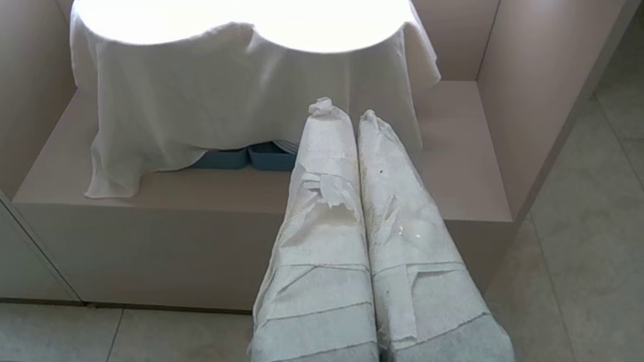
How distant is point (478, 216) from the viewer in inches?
30.76

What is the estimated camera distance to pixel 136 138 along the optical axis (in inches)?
29.99

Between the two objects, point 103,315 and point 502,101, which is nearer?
point 502,101

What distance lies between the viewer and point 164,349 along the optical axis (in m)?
1.049

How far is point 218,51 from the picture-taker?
2.214 ft

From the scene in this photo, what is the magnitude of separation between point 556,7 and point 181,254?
2.369 feet

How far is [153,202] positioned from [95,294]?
0.383 metres

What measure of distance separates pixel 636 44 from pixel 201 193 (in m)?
1.627

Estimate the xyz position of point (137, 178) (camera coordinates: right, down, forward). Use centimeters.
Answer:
(-30.7, -0.5, 80.2)

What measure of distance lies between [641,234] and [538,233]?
26.6 cm

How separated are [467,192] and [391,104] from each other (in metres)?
0.214

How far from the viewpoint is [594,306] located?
1.127 meters

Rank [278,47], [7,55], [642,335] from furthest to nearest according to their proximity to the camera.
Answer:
[642,335] > [7,55] > [278,47]

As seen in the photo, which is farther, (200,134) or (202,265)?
(202,265)

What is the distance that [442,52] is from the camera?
95.2 cm

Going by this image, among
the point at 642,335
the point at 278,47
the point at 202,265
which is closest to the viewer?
the point at 278,47

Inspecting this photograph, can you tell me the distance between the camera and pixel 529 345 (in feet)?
3.501

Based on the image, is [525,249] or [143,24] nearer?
[143,24]

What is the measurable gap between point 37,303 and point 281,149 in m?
0.732

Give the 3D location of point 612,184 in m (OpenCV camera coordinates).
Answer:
(0.789, 0.008, 1.327)

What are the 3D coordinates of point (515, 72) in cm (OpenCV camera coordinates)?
(30.5, -17.2, 76.5)

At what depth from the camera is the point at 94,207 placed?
79.3 cm

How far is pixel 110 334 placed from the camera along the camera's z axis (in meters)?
1.064
